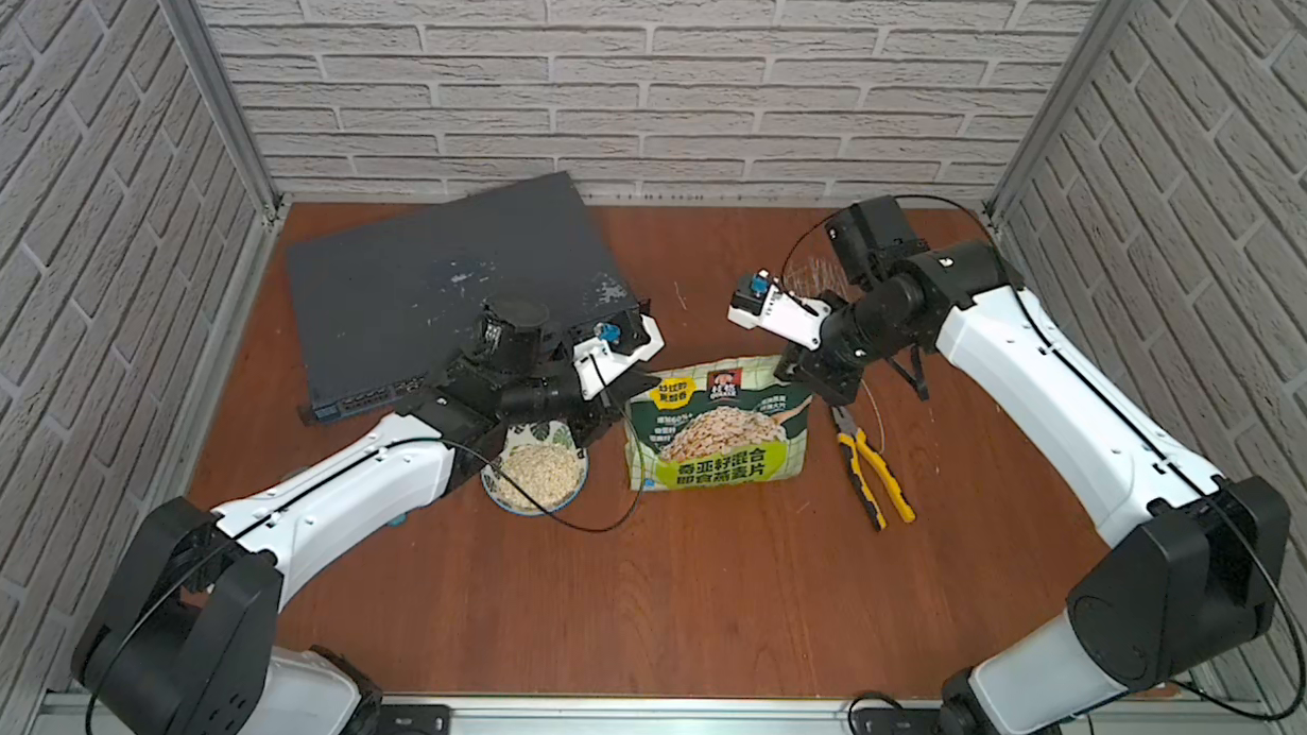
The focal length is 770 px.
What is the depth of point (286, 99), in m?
1.123
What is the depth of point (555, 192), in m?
1.223
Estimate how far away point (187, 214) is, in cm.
104.5
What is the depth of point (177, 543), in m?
0.443
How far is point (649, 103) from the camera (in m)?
1.133
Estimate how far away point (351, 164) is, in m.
1.220
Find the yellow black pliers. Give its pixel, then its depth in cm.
(855, 443), 95.4 cm
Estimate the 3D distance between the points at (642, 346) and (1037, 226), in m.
0.819
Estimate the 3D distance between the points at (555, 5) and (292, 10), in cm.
34.7
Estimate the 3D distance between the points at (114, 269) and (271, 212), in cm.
39.1
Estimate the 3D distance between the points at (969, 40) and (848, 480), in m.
0.613
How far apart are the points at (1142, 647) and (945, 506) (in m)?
0.491
